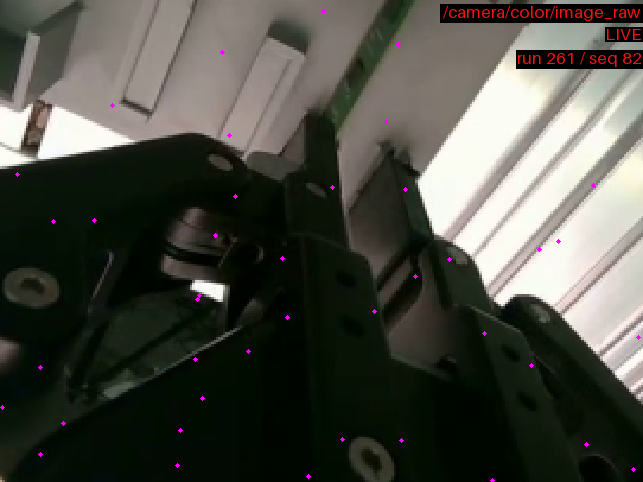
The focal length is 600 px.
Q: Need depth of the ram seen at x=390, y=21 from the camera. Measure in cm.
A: 22.7 centimeters
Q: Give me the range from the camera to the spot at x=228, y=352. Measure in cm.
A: 7.9 centimeters
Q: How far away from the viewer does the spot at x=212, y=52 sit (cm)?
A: 24.1 centimeters
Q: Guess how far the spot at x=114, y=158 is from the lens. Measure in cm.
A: 9.6 centimeters
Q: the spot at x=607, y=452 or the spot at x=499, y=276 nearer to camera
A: The spot at x=607, y=452
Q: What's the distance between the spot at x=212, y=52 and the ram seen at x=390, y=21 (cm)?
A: 7.3 centimeters
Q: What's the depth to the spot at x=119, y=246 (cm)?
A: 9.2 centimeters
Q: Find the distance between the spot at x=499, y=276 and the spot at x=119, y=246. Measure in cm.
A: 25.8 centimeters
